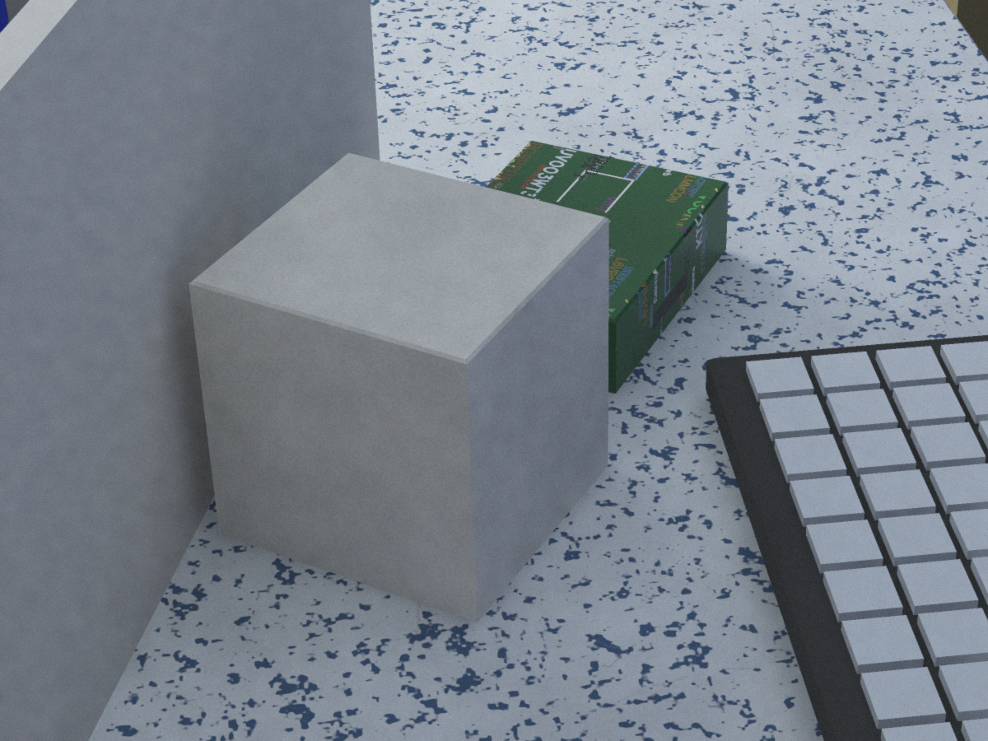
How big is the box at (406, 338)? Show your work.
Actual span: about 10.9 cm
Endpoints: (347, 577), (447, 178)
Span in pixels = sqrt((447 - 347)^2 + (577 - 178)^2) = 411 px
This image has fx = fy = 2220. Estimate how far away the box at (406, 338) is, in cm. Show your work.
Distance = focal length * actual span / span in pixels = 2220 * 10.9 / 411 = 58.9 cm
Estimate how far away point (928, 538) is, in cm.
56.6
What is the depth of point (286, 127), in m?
0.651
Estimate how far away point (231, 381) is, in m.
0.567
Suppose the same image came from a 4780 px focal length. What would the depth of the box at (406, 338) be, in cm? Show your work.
Distance = focal length * actual span / span in pixels = 4780 * 10.9 / 411 = 126.8 cm
